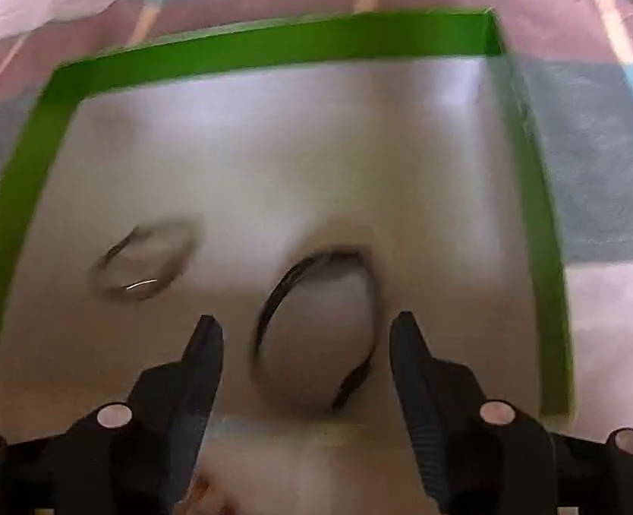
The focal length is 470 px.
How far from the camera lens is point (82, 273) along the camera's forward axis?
10.51 inches

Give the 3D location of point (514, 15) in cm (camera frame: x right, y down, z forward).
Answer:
(15.4, -18.0, 29.9)

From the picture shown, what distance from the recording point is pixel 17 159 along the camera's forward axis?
229 millimetres

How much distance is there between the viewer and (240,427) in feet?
0.706

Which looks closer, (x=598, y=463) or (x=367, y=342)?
(x=598, y=463)

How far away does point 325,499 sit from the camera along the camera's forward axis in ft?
0.638

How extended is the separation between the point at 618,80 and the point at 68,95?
380 millimetres

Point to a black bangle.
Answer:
(316, 329)

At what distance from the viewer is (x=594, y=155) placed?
24.0 cm

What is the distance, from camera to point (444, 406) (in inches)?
3.24

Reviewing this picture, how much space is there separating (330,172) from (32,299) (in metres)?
0.196

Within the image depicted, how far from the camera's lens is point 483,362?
207 millimetres

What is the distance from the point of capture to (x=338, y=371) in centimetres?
21.9

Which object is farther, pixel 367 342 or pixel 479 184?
pixel 479 184

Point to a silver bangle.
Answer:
(145,262)

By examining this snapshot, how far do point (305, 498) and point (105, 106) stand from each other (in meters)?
0.275

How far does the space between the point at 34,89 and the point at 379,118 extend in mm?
327

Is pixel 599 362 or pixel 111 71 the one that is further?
pixel 111 71

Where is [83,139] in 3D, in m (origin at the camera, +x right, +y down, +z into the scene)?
(-0.164, -0.080, 0.292)
